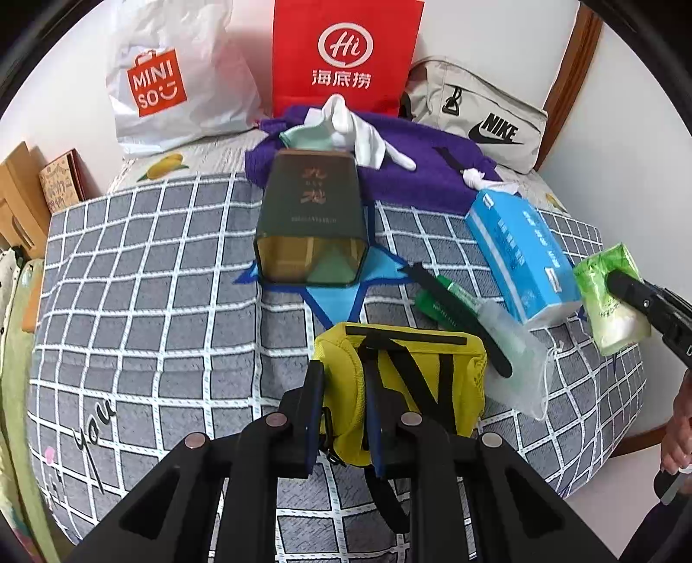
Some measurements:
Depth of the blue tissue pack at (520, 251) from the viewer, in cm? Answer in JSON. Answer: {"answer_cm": 21.1}
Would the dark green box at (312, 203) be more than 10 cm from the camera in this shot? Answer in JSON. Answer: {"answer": true}
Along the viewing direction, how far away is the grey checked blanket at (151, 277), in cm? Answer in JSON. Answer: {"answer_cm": 20.2}
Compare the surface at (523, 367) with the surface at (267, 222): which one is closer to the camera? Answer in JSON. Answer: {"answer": "surface at (267, 222)"}
